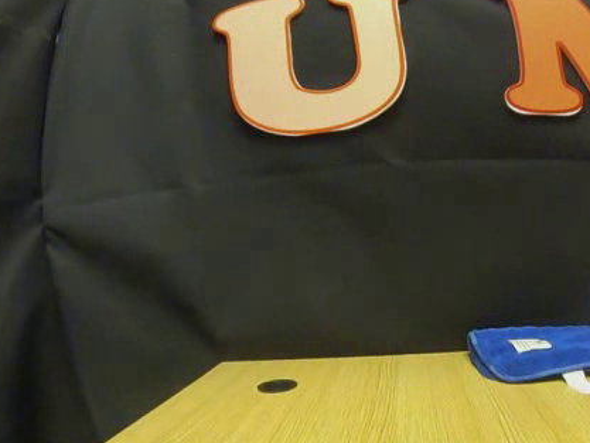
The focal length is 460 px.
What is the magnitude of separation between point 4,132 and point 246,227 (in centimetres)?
43.9

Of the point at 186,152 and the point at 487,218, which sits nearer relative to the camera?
the point at 487,218

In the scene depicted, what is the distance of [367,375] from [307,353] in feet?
0.429

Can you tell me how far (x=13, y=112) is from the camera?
24.45 inches

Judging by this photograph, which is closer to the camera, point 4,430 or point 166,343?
point 4,430

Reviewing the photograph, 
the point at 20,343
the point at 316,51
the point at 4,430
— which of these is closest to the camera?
the point at 4,430

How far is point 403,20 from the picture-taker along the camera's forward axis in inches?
25.31

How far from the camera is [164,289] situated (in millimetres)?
712

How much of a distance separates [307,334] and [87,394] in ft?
1.316

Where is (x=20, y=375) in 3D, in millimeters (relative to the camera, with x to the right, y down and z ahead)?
(-418, 225, 551)

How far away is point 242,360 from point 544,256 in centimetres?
51.5

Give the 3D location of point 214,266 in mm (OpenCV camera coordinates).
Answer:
(-127, 77, 705)

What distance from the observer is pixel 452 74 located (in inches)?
24.67

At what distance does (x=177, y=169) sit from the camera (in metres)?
0.710

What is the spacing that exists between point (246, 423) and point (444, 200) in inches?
17.29

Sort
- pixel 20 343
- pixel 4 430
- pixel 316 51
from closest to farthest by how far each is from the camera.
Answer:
1. pixel 4 430
2. pixel 20 343
3. pixel 316 51

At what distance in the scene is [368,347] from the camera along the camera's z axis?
67.6cm

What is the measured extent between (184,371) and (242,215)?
0.312 m

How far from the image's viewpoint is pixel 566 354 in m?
0.497

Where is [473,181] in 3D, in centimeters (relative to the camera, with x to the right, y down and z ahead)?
(25.2, -7.6, 62.2)

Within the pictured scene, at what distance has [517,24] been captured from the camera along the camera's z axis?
1.936 feet

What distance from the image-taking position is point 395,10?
0.644m
